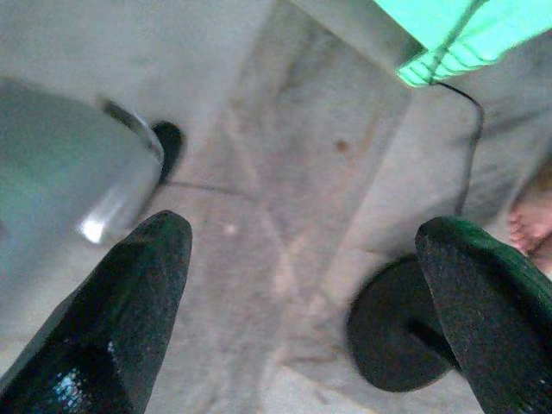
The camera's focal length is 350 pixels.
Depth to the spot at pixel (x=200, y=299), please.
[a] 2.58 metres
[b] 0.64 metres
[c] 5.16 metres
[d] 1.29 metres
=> b
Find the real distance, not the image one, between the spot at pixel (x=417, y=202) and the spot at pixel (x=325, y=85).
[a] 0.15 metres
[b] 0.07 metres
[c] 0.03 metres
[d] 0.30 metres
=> d
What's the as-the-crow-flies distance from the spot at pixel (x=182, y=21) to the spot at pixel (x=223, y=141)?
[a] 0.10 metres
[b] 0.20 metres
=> b
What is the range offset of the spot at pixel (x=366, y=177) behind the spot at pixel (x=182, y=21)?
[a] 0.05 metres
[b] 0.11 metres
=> b
